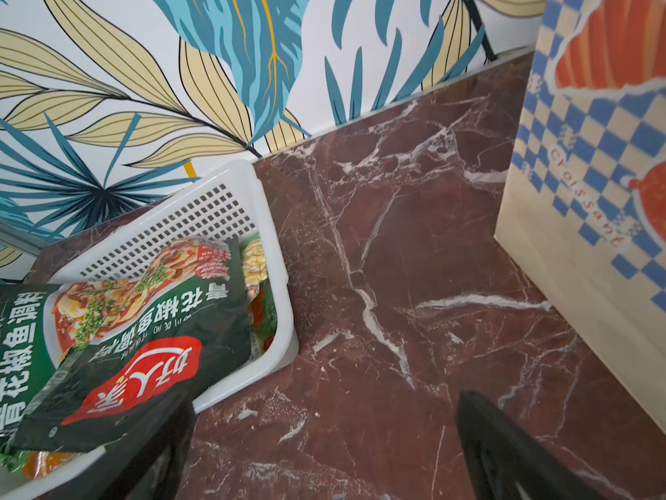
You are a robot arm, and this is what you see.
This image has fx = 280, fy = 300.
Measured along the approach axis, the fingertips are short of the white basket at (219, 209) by 316 millimeters.
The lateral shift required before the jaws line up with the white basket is 150 millimeters left.
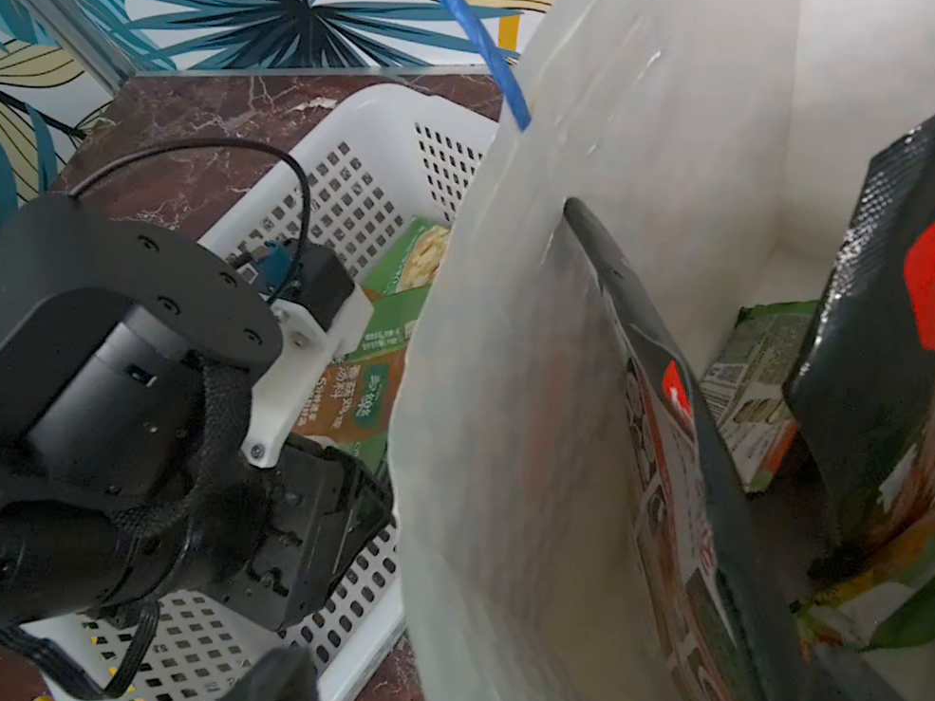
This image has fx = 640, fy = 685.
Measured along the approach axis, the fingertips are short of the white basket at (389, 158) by 412 millimeters.
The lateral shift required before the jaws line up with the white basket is 126 millimeters left.
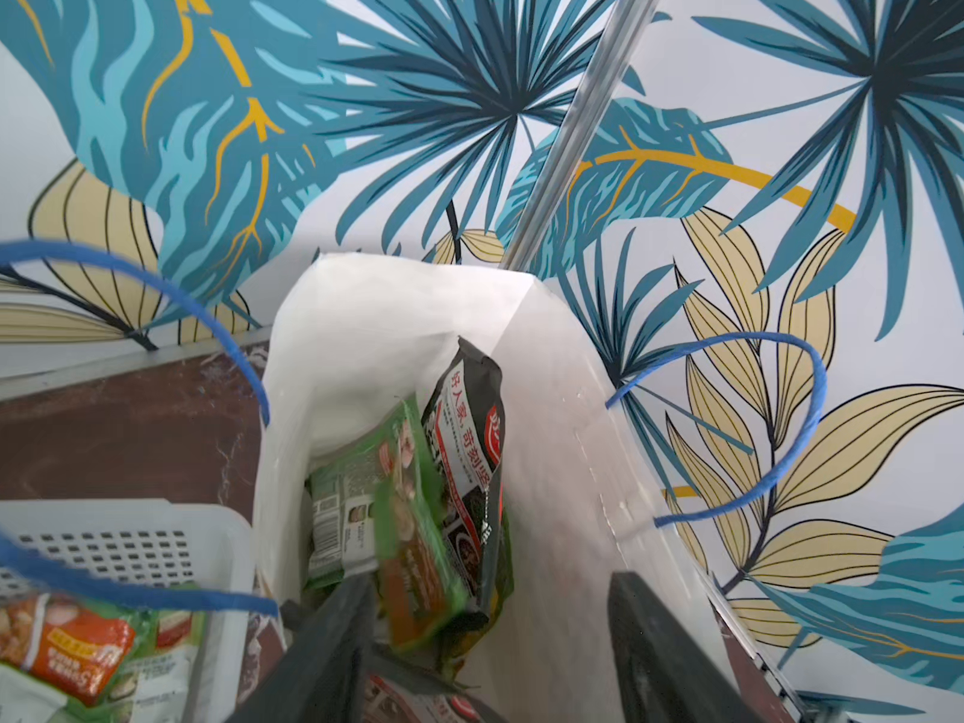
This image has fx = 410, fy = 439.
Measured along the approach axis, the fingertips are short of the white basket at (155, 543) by 147 millimeters.
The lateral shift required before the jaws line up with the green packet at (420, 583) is 50 millimeters left.
